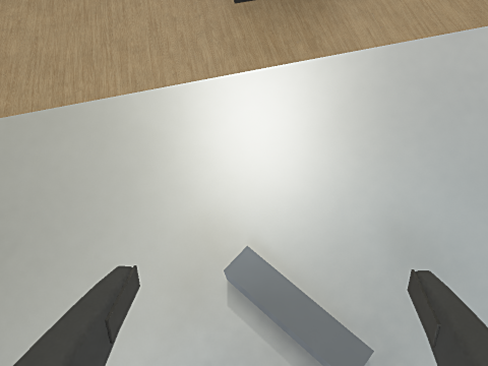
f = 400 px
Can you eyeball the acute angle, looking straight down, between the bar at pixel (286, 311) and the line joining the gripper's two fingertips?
40°
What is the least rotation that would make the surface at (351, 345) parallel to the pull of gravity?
90°
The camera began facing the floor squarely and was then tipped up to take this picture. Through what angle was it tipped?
32°
